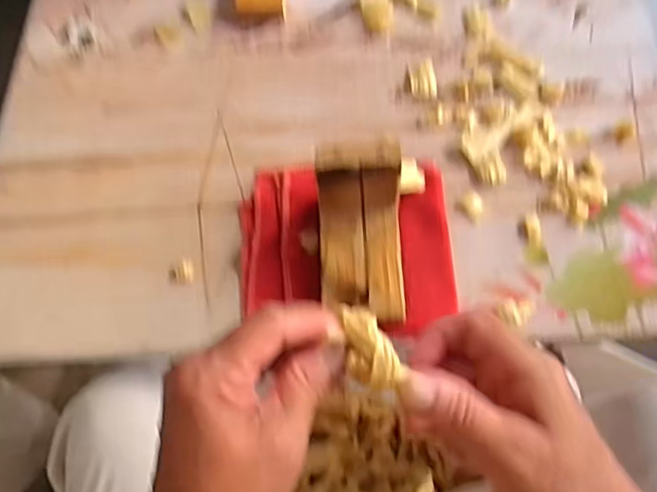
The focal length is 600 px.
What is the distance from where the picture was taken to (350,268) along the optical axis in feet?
1.44

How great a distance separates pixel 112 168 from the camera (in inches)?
20.74

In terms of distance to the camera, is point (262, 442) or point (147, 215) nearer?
point (262, 442)

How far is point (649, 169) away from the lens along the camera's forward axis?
494mm

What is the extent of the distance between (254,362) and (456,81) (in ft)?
1.26

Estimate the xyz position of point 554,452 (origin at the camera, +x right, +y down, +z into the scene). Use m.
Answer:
(0.093, 0.085, 0.238)

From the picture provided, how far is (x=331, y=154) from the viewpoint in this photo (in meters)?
0.41

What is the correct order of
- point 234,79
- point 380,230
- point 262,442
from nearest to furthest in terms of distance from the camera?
point 262,442 < point 380,230 < point 234,79

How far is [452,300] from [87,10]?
0.47 metres

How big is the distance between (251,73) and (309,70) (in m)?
0.05

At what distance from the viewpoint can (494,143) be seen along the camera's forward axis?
1.655 feet

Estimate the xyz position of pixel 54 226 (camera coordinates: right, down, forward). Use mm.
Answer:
(-227, -15, 502)

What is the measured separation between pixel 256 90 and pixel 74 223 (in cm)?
19.8

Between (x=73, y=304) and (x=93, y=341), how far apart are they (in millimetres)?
39

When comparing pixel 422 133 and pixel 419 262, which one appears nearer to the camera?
pixel 419 262

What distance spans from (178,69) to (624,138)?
41.1 centimetres

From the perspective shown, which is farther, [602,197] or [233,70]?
[233,70]

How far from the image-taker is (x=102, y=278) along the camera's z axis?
48.3 cm

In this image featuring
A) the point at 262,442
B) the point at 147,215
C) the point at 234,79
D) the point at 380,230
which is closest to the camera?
the point at 262,442

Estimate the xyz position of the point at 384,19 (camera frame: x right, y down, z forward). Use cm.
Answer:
(5.5, -21.8, 58.2)

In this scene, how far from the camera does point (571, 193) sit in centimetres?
47.8

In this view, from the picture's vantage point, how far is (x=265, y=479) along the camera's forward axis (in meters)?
0.24

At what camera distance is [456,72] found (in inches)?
21.70
